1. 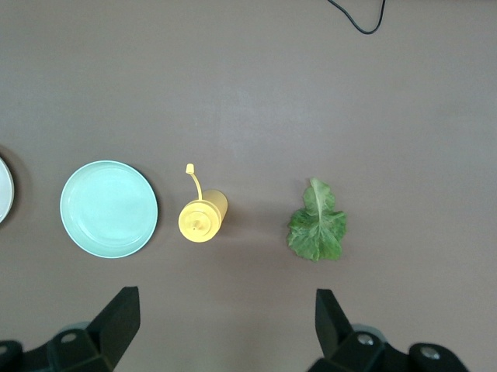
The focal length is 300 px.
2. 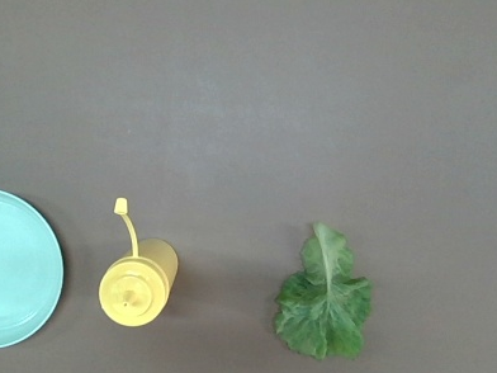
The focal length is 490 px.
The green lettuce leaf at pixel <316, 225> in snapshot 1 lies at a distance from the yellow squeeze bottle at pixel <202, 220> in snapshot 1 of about 25.0 centimeters.
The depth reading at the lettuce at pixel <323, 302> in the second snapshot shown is 59.1 centimeters.
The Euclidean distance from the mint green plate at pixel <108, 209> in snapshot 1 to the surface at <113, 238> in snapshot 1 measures 6.2 centimeters.
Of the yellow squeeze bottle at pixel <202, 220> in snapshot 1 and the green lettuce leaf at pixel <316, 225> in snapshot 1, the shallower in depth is the yellow squeeze bottle.
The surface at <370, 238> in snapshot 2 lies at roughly 61.5 centimeters from the camera.
